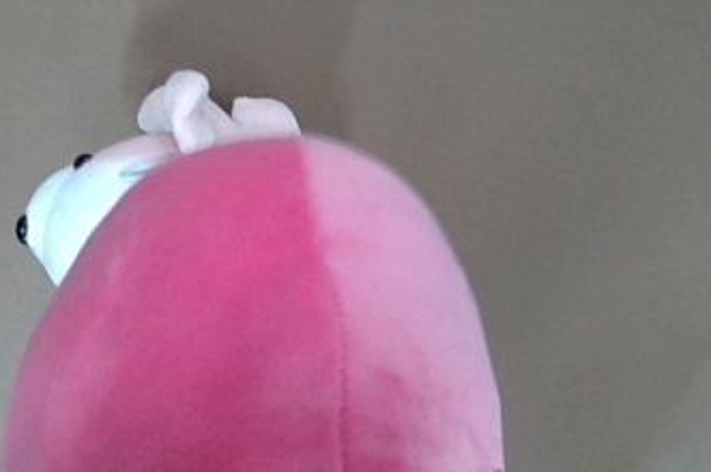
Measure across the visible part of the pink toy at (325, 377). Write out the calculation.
Physical size ≈ 12.2 cm
Endpoints: (18, 377), (492, 377)
Size in pixels = 492 - 18 = 474 px
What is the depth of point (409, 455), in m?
0.186
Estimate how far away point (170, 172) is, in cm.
20.6
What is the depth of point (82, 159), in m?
0.392
